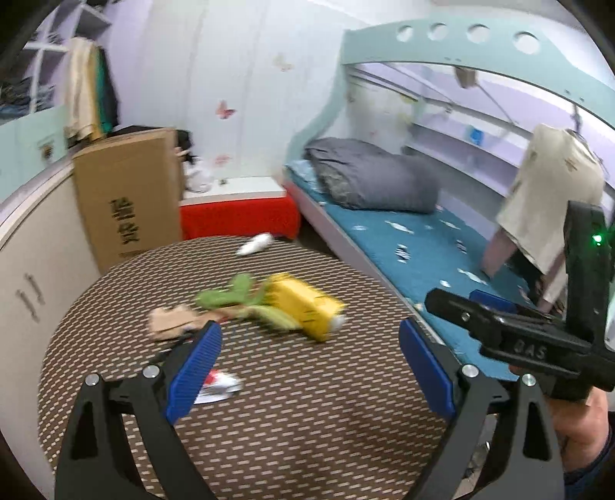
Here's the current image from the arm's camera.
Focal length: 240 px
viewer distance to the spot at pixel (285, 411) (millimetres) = 205
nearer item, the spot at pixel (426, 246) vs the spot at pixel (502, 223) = spot at pixel (502, 223)
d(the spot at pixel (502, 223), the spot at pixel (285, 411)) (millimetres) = 1075
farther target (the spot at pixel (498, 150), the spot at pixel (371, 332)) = spot at pixel (498, 150)
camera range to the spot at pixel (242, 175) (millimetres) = 1626
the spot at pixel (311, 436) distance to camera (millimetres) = 186
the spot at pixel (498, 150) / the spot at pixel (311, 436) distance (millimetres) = 1987
